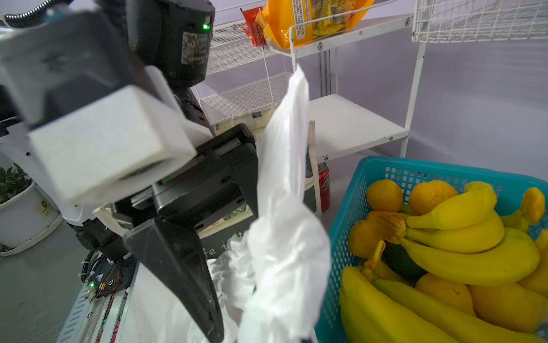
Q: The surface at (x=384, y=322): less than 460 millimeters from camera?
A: Yes.
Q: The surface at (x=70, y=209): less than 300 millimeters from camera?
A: No.
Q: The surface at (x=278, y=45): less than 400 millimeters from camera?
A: Yes.
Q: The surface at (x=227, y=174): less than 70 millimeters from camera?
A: No.
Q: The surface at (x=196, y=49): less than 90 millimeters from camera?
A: No.
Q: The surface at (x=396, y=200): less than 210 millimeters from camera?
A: No.
